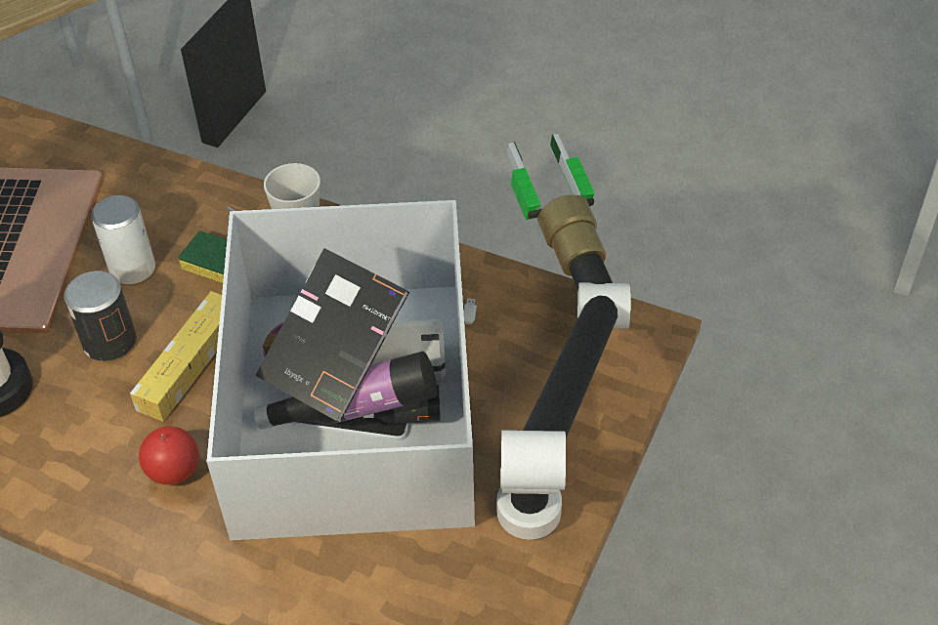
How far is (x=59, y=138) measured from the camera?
2098 mm

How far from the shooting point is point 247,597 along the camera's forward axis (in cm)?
155.8

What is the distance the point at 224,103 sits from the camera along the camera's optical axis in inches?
122.83

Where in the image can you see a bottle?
[369,396]

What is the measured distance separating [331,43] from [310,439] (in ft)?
6.336

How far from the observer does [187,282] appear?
1889 mm

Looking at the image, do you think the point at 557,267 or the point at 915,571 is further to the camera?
the point at 557,267

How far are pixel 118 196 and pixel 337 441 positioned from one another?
47.7cm

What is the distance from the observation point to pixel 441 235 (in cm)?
179.1

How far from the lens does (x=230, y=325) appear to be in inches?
65.53

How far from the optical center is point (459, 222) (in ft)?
9.797

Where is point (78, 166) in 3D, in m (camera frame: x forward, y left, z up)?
(2.054, 0.610, 0.228)

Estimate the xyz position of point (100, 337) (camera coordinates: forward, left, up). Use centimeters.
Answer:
(175.3, 49.2, -3.3)

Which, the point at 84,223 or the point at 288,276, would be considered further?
the point at 84,223

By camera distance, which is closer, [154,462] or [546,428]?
[546,428]

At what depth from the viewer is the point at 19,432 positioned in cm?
172.1

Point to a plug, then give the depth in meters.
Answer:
[469, 311], 1.834 meters

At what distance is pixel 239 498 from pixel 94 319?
35.7cm

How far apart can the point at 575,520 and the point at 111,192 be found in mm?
899
